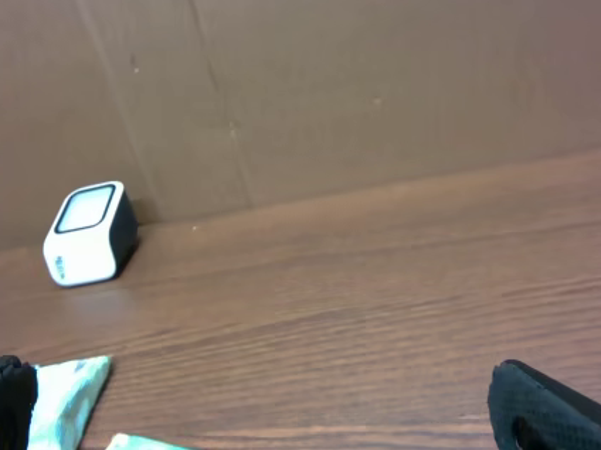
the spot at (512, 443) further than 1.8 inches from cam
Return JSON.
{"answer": true}

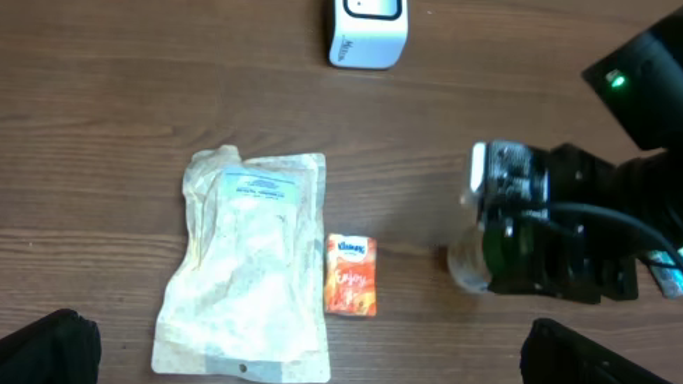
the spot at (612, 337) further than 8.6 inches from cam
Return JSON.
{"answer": true}

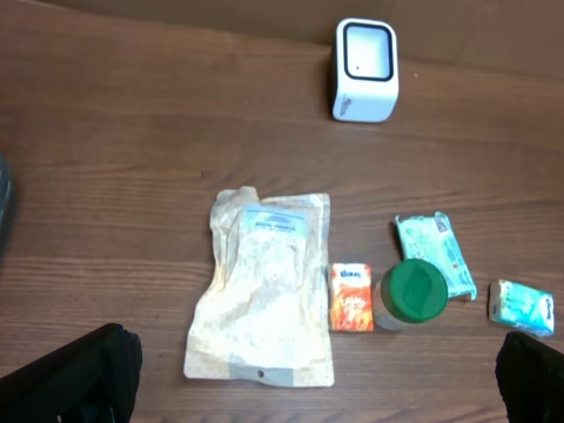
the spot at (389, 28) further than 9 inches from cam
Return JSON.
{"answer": true}

